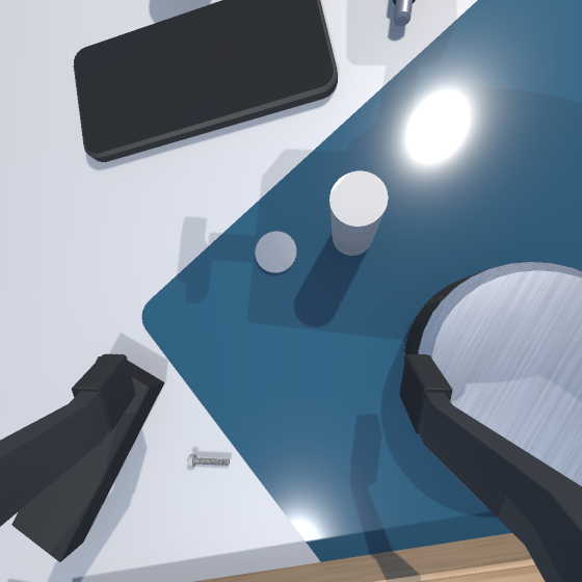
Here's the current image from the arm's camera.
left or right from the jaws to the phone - Left
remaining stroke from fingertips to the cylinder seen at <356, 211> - 0.8 inches
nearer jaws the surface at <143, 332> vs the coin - The coin
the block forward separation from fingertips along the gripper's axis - 0.4 inches
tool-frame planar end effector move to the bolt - Left 1.4 inches / down 2.6 inches
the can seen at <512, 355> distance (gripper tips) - 3.6 inches
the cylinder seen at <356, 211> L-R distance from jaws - Right 1.3 inches
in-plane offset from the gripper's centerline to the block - Left 3.5 inches / down 2.8 inches
